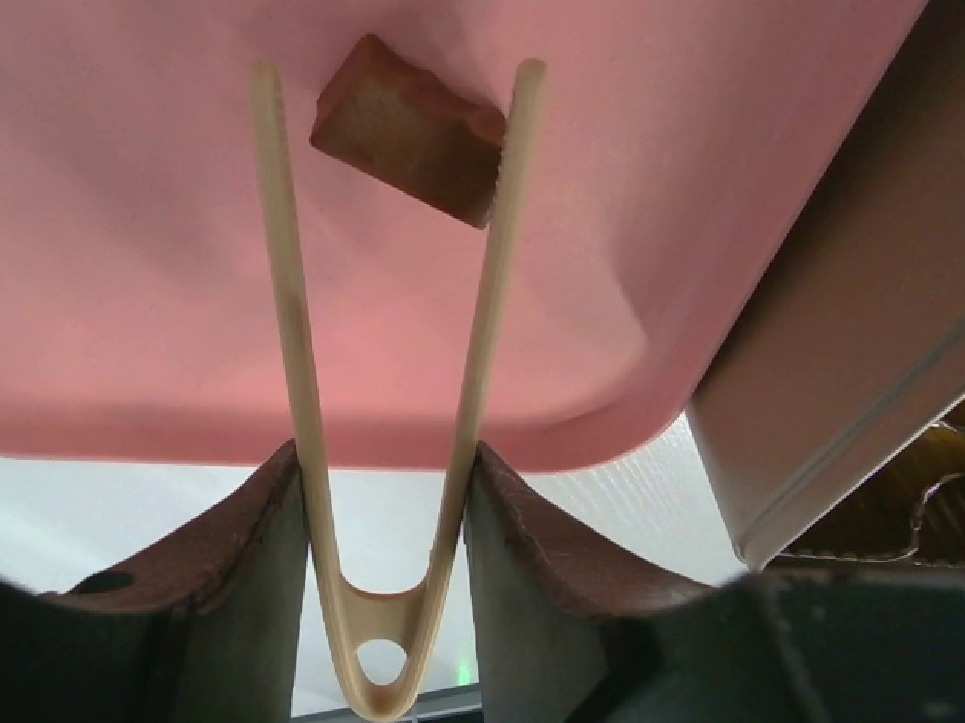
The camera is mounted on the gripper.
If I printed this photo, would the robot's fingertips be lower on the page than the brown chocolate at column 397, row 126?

yes

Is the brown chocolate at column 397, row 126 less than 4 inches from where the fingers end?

yes

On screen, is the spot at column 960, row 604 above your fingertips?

no

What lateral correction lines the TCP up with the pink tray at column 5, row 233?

8.7 centimeters left

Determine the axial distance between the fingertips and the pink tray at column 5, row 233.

3.8 centimeters

